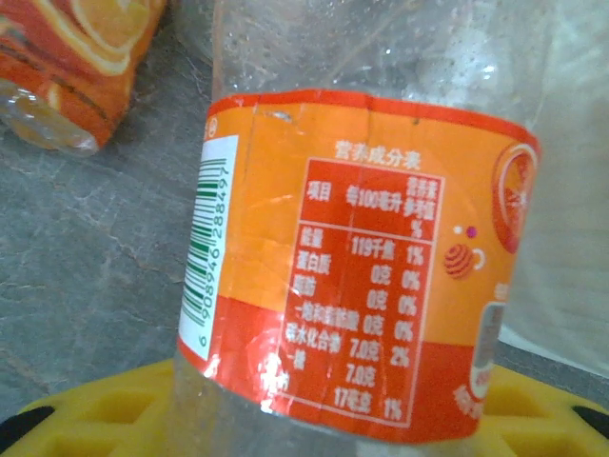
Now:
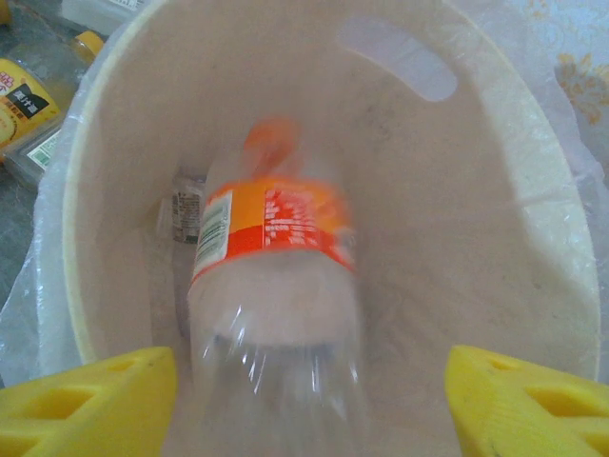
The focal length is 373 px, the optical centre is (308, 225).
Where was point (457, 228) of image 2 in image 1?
out of view
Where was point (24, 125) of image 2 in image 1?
out of view
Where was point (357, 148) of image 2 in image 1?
out of view
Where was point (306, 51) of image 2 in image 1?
out of view
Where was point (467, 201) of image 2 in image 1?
out of view
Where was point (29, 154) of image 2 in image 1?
out of view
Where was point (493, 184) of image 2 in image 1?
out of view
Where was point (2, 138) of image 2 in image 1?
out of view
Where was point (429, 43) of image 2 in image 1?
out of view
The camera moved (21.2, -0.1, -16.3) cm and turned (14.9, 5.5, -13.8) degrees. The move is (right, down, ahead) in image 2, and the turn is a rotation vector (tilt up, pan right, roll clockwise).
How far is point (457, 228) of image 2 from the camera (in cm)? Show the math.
Same point in image 1: out of view, so can't triangulate
Estimated depth ≈ 27.5 cm
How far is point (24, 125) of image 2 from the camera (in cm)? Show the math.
Same point in image 1: out of view, so can't triangulate
Estimated depth ≈ 30.8 cm
